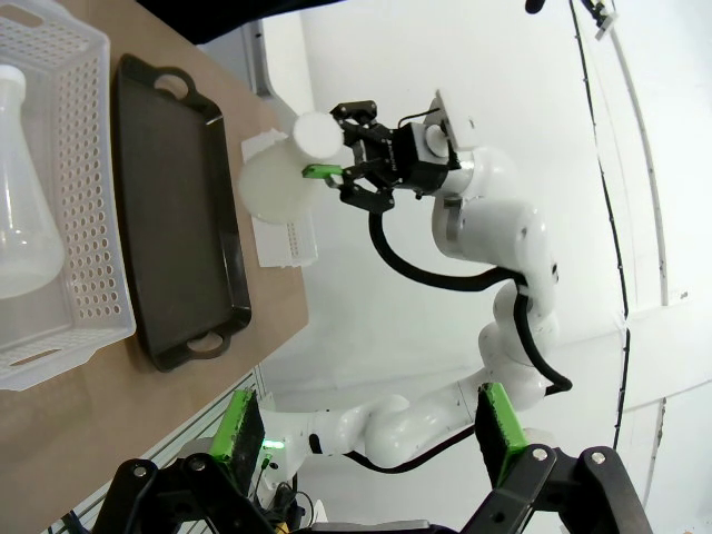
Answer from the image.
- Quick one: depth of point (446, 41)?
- Around 1.51 m.
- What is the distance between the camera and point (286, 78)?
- Around 1.17 m.
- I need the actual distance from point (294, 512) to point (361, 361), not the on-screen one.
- Around 0.93 m.
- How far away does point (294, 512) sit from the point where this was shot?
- Around 1.06 m.
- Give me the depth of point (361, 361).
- Around 1.91 m.
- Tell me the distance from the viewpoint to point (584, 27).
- Around 1.43 m.
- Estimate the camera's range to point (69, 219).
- Around 0.30 m.
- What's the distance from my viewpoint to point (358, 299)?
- Around 1.84 m.
